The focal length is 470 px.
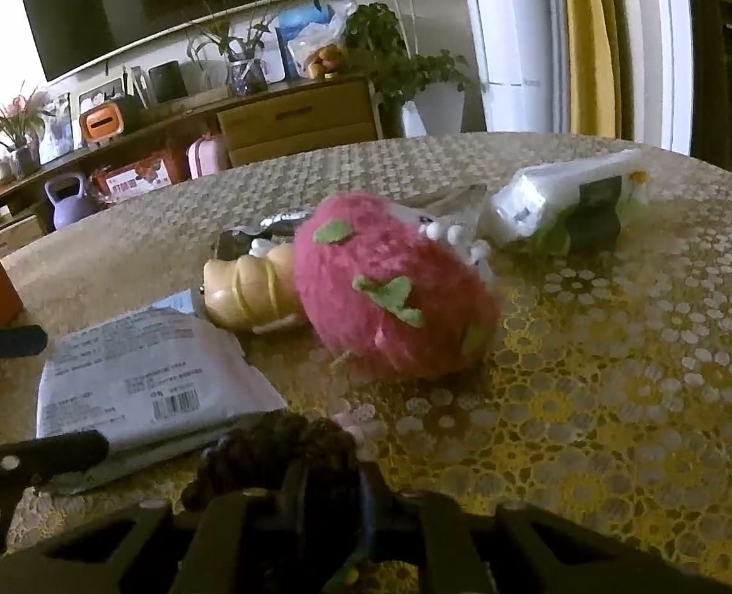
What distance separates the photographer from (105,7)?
135.8 centimetres

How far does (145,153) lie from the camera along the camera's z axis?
159.0cm

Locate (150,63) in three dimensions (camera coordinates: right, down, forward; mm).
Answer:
(-831, -968, 1572)

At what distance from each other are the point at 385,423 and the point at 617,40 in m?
1.428

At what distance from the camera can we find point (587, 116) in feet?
4.064

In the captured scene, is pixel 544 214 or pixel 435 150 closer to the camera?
pixel 544 214

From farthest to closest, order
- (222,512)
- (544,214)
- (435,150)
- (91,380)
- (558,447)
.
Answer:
(435,150) > (544,214) > (91,380) > (558,447) > (222,512)

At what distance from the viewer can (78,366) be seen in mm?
205

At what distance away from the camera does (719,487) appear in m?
0.138

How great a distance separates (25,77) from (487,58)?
1.854 m

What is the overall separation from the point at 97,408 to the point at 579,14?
1.454 m

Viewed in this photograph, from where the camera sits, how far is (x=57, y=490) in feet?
0.609

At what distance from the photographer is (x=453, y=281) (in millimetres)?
171

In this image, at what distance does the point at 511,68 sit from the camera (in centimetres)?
134.2

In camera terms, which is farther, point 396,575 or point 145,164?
point 145,164

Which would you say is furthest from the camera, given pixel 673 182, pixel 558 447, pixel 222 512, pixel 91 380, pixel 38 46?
pixel 38 46

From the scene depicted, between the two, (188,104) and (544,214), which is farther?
(188,104)

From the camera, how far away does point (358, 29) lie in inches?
55.91

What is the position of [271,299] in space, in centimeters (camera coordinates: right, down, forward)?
(-4.9, 0.1, 24.3)

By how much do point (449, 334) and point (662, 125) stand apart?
1.437 m

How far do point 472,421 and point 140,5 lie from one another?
189.3 cm

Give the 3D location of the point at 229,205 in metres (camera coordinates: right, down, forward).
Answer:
(-0.145, -0.101, 0.486)

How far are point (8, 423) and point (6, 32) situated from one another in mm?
2124
